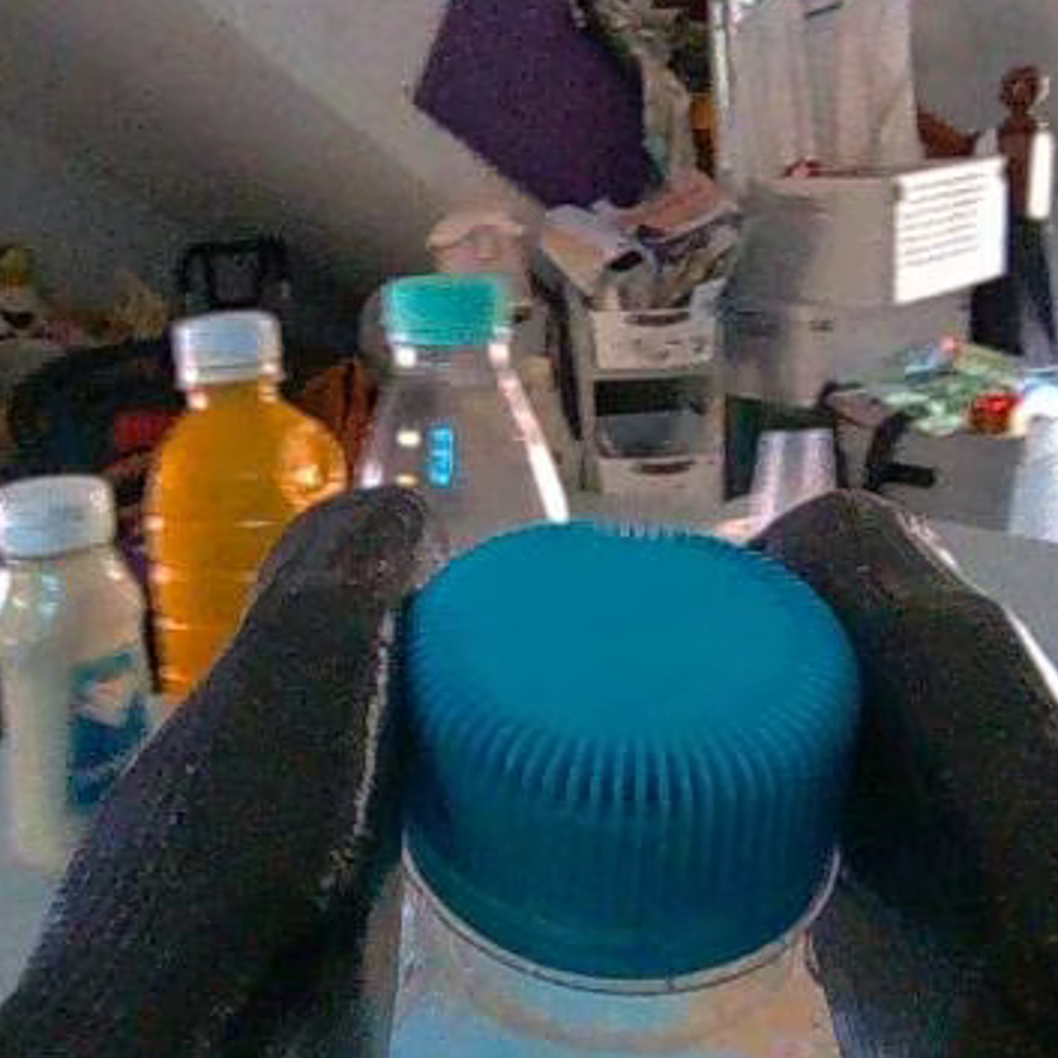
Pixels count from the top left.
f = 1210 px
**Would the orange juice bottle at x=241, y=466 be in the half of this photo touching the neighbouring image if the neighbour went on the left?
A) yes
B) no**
A

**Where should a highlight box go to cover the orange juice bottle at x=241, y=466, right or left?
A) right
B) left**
B

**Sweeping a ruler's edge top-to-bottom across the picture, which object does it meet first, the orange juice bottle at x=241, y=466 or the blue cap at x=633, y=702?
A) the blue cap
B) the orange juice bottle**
B

